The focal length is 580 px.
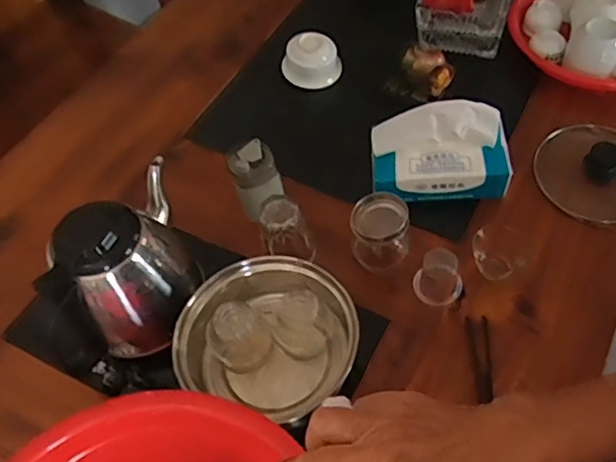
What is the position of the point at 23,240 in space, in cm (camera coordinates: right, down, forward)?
(-33.2, 1.3, 72.0)

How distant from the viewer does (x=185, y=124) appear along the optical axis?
80.7 centimetres

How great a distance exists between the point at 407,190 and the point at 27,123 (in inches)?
45.81

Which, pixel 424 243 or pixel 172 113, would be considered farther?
pixel 172 113

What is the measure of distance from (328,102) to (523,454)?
0.60 m

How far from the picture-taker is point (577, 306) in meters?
0.60

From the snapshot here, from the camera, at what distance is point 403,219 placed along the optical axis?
61.1cm

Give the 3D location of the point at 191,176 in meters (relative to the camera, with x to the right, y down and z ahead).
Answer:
(-0.141, -0.066, 0.732)

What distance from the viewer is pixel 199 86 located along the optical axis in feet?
2.75

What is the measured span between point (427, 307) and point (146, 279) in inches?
11.32

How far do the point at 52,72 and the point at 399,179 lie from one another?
3.776 ft

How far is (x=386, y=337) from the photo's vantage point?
0.60 meters

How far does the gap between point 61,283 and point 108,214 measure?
7.2cm

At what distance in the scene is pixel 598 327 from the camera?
594 mm

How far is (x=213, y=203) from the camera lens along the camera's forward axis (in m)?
0.70

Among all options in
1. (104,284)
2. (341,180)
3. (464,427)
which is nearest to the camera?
(464,427)

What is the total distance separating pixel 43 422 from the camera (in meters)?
0.59

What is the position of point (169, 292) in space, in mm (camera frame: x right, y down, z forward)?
(-136, 62, 593)

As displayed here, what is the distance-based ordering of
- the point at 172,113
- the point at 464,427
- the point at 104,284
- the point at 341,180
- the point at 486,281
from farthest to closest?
the point at 172,113
the point at 341,180
the point at 486,281
the point at 104,284
the point at 464,427

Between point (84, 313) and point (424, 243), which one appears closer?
point (84, 313)

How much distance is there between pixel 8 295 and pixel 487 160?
565 millimetres

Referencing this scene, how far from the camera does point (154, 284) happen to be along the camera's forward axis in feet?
1.88

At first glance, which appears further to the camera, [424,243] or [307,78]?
[307,78]
